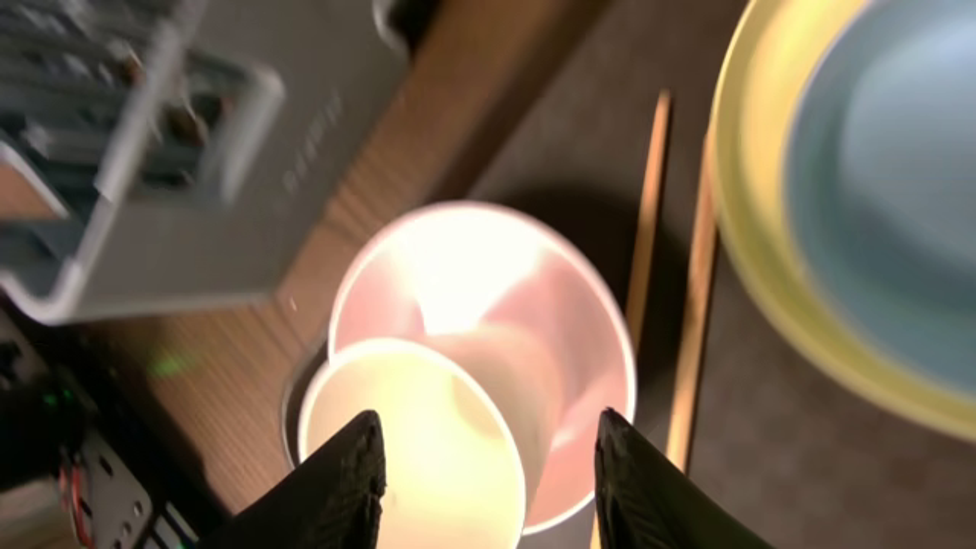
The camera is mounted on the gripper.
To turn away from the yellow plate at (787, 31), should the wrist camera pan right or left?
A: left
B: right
A: left
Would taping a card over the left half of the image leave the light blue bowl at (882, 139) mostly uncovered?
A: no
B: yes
B: yes
